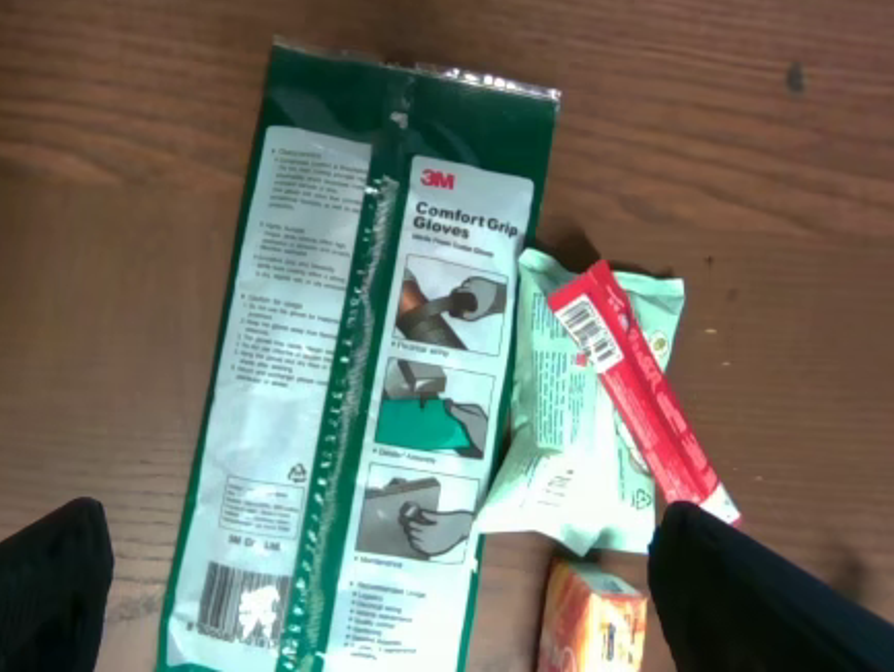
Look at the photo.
the pale green pouch at (x=573, y=485) camera range: 29 cm
the red stick packet at (x=588, y=304) distance to camera: 29 cm
required lateral move for the pale green pouch at (x=573, y=485): Right
